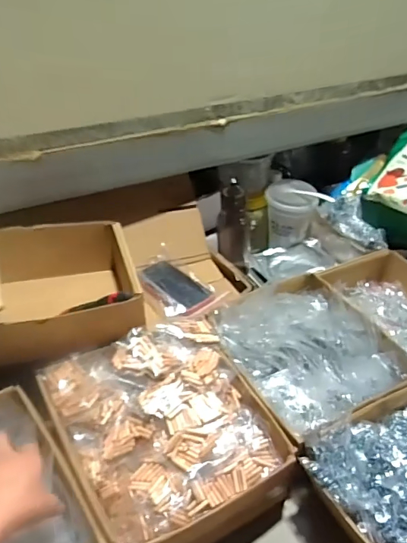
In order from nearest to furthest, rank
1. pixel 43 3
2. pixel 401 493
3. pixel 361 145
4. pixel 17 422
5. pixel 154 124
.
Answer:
pixel 401 493 < pixel 17 422 < pixel 43 3 < pixel 154 124 < pixel 361 145

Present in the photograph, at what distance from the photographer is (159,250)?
3.041 feet

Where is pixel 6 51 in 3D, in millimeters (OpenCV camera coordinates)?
(-269, -293, 756)

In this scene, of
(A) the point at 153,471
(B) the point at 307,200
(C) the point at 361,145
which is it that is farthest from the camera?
(C) the point at 361,145

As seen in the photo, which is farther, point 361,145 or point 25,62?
point 361,145

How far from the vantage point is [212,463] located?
54.7 centimetres

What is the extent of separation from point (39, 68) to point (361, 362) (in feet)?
2.200

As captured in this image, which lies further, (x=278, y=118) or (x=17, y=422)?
(x=278, y=118)

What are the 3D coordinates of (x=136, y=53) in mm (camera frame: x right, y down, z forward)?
(-97, -327, 820)

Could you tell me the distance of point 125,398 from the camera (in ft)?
2.109

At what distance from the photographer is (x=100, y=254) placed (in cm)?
85.0

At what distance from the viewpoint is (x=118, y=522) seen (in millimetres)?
556

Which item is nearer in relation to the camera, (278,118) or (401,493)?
(401,493)

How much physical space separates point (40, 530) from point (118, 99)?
0.674 m

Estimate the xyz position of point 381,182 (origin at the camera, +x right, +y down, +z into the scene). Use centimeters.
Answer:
(39.1, -18.1, 98.8)

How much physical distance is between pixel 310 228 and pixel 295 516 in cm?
69.1

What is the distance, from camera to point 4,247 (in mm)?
769

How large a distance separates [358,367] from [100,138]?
0.565m

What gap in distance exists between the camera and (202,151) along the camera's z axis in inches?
35.40

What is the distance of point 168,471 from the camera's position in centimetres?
54.8

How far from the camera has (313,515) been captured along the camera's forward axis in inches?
22.67

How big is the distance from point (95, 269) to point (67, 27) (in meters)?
0.354

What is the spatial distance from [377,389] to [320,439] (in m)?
0.169
